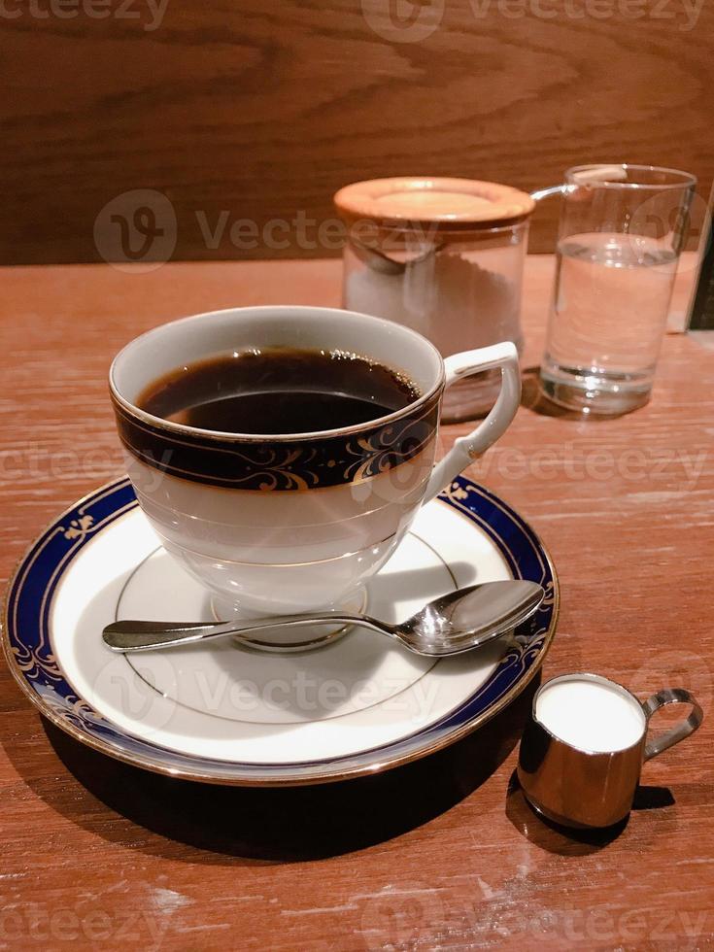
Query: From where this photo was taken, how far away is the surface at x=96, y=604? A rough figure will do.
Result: 37 centimeters
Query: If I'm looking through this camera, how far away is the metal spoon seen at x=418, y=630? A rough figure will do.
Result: 36 centimeters
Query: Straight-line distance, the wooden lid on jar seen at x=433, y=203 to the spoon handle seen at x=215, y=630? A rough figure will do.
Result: 21 centimeters
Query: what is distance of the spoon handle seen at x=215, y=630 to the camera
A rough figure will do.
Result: 35 centimeters
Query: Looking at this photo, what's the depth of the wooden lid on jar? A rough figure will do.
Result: 49 centimeters
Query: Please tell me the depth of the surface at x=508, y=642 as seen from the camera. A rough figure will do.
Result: 35 centimeters
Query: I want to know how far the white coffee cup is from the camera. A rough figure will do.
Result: 32 centimeters
